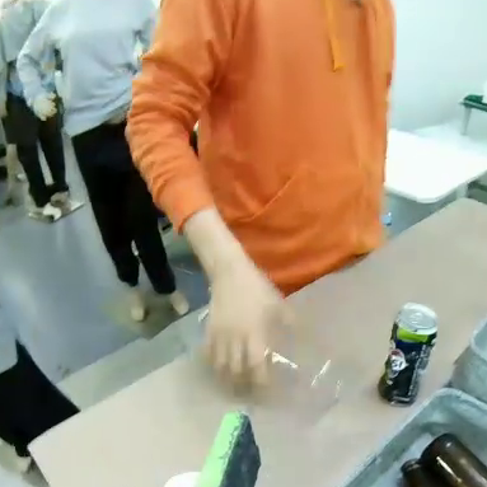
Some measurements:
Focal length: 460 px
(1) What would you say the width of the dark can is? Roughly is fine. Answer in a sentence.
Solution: The span of the dark can from edge to edge is 51 millimetres.
